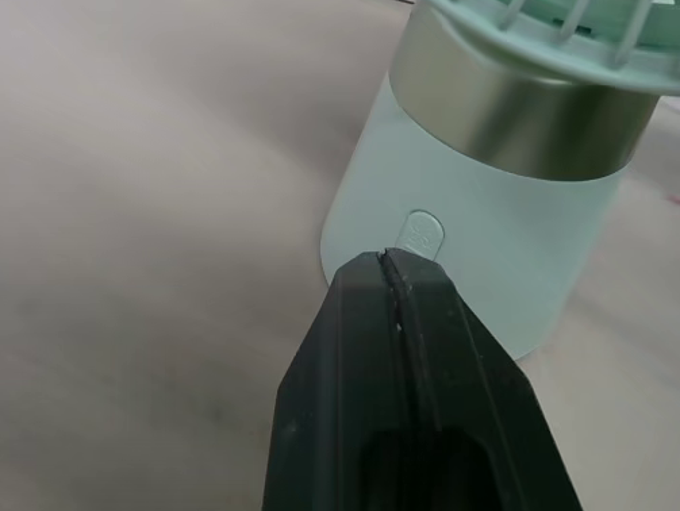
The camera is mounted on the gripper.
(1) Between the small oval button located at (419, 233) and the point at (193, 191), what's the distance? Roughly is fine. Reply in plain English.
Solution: roughly 74 mm
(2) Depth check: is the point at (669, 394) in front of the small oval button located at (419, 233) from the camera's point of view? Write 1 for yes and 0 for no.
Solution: 0
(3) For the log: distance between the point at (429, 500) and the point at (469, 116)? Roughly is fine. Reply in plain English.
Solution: Straight line: 82 mm.
